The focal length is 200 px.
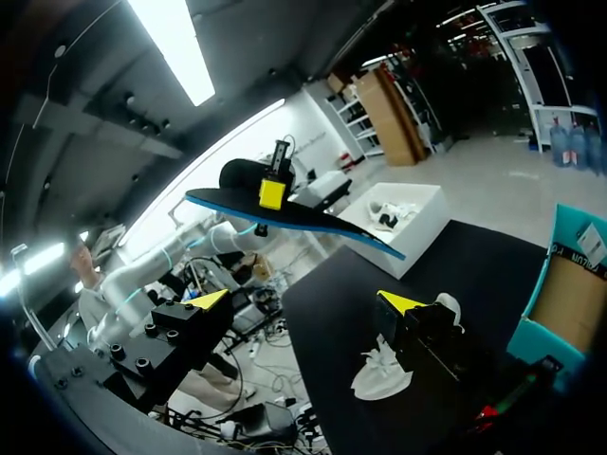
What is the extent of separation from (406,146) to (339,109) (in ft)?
8.02

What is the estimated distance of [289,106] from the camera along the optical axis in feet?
14.25

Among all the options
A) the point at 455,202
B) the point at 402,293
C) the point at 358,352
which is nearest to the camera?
the point at 358,352

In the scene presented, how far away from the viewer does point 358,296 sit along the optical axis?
0.61m

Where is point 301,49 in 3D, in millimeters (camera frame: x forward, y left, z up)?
(3389, 65, 4035)

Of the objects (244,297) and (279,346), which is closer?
(279,346)

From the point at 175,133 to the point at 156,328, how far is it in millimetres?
4922

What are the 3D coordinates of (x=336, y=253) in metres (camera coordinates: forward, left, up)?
(0.909, -0.148, -0.141)

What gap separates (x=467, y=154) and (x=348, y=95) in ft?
9.77

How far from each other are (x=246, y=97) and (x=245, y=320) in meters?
4.71

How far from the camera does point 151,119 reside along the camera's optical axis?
2.39 meters

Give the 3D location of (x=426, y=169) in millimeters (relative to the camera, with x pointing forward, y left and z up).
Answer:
(2559, -1851, 813)

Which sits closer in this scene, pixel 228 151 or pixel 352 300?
pixel 352 300

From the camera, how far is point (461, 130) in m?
2.54

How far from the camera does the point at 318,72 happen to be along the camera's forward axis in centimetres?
393.8

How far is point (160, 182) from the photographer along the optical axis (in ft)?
13.17

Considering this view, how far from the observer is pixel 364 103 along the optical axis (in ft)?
10.25

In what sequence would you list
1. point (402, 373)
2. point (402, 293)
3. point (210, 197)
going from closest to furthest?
point (210, 197) < point (402, 373) < point (402, 293)

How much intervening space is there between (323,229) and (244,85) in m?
5.04

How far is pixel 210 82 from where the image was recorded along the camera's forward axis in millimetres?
1626

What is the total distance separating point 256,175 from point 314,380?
1.729 feet

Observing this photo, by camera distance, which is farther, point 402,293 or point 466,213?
point 466,213

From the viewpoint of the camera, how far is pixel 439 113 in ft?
8.20
